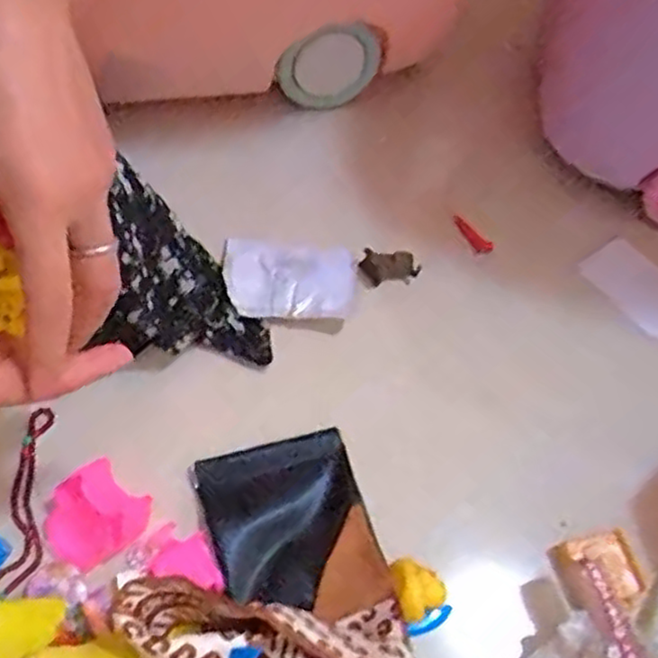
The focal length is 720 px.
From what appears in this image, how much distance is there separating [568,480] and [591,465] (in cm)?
3.8

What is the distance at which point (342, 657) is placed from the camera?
1.132ft

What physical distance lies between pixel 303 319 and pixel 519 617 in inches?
25.46

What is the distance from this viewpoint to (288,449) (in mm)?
455

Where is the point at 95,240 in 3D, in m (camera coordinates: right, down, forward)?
(-0.092, -0.035, 0.270)

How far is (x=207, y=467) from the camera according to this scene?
446mm

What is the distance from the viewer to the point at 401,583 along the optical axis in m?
0.42

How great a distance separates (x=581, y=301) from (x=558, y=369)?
11.0 cm

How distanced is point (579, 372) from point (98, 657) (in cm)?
59.0

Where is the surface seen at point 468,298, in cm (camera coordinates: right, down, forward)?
(15.1, -3.5, 83.5)

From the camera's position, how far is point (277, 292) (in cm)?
51.5

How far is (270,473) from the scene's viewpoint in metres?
0.45

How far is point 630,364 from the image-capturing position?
74.5 centimetres

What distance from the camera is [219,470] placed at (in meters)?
0.45

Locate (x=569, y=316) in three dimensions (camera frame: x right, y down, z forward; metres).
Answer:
(0.230, -0.013, 0.742)

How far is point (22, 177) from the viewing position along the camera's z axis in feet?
0.81
